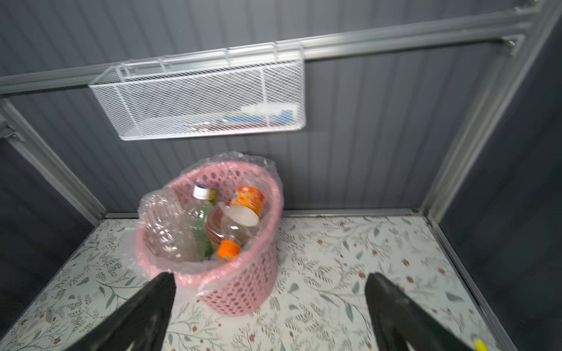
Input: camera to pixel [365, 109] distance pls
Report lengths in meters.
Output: 0.458 meters
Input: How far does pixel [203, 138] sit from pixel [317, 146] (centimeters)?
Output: 31.4 centimeters
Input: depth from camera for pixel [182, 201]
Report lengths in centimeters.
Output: 45.1 centimeters
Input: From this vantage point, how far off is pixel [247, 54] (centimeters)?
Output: 38.5 centimeters
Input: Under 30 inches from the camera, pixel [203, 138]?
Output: yep
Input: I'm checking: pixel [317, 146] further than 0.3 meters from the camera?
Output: yep
